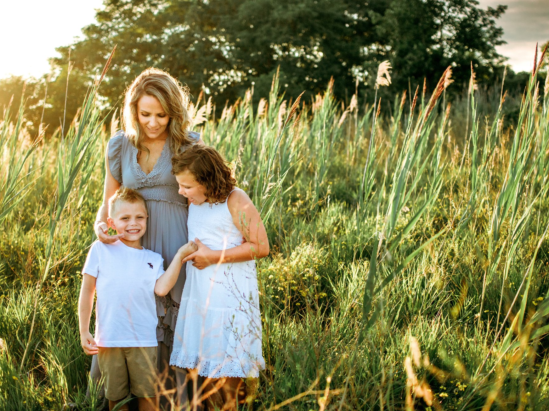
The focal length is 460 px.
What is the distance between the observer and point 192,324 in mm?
2113

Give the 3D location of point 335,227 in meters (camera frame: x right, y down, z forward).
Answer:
(0.49, 0.17, 3.66)

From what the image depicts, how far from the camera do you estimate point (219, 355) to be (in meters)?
2.03

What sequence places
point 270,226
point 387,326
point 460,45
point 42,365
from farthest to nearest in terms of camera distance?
point 460,45 > point 270,226 > point 42,365 > point 387,326

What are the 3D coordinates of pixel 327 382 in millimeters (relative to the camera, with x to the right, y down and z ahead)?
(170, 567, 1461)

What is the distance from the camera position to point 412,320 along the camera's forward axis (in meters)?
2.33

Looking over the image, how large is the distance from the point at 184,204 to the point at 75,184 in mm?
1005

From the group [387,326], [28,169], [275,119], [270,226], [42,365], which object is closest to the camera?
[387,326]

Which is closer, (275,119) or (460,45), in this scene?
(275,119)

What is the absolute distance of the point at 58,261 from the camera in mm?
2586

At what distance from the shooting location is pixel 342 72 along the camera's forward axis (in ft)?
71.7

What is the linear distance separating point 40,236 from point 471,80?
3.31m

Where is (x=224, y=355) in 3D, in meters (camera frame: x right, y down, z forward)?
(-0.22, 0.66, 2.02)

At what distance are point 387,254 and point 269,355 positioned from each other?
864mm

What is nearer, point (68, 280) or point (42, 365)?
point (42, 365)

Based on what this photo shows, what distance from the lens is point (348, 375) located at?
1471 mm

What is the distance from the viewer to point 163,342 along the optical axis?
2272 mm

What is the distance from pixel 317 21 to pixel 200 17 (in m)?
6.07

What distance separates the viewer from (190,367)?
6.73 feet

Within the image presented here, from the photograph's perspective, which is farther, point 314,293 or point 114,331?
point 314,293

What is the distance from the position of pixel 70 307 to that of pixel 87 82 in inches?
894

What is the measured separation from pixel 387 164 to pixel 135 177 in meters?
1.38

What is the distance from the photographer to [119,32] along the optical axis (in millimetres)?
23055
